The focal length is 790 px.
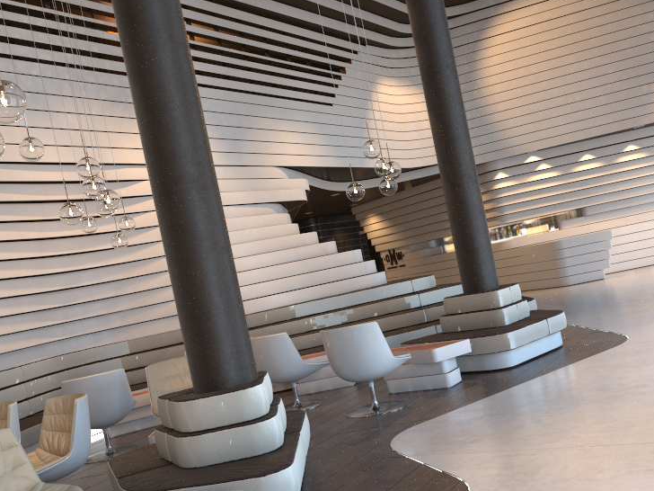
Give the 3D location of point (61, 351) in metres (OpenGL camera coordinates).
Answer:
(-3.01, -1.20, -8.85)

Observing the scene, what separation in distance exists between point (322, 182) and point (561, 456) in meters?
10.6

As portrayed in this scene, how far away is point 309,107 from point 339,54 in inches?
70.4

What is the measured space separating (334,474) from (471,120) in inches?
478

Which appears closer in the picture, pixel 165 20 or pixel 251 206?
pixel 165 20

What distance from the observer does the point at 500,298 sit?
310 inches

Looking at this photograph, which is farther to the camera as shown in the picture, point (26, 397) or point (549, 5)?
point (549, 5)

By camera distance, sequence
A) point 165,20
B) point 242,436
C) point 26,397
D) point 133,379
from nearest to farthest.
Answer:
1. point 242,436
2. point 165,20
3. point 26,397
4. point 133,379

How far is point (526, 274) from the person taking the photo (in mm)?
16329

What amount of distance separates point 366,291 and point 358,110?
17.3ft

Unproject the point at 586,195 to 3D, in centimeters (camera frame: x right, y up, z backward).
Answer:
(526, 100, -1635)

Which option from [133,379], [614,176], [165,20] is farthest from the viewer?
[614,176]

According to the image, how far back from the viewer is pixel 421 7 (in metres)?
8.23

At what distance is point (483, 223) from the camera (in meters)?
8.19

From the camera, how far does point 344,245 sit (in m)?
21.2

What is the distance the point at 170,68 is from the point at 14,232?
13.8 feet

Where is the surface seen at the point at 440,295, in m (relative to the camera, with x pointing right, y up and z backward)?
(1.43, -0.63, -10.03)

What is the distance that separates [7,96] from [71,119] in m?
5.60

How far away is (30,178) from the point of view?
7.88 meters

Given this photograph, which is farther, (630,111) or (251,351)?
(630,111)

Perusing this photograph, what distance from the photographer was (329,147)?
13145mm

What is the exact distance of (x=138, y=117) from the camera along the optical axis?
4.44m

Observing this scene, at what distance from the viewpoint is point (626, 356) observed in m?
6.80
